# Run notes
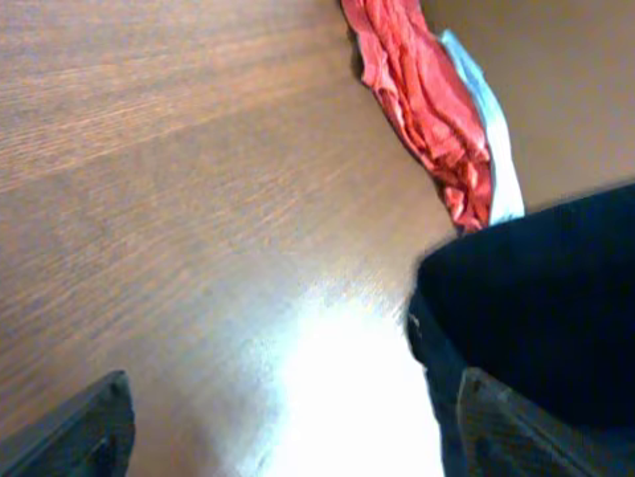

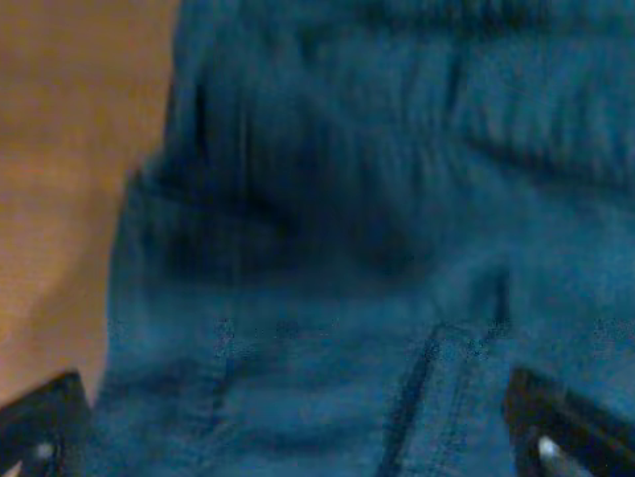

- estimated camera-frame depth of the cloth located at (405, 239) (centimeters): 18.8
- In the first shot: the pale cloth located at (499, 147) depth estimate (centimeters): 62.1
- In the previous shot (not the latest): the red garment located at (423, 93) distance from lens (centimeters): 60.2
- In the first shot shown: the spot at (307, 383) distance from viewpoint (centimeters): 32.9
